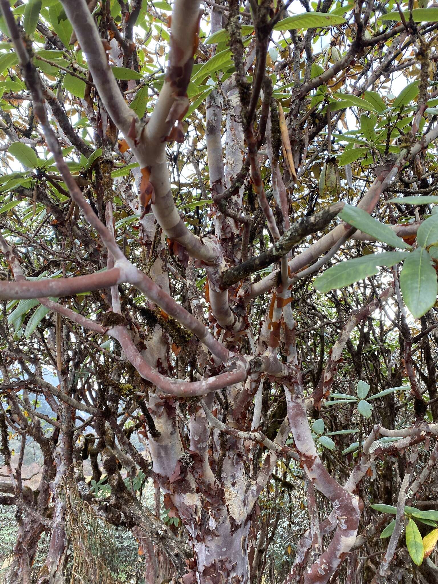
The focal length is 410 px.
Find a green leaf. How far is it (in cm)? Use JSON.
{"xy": [356, 270], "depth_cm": 54.0}
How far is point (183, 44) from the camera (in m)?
0.494
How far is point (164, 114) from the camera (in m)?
0.524
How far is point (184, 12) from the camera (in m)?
0.469
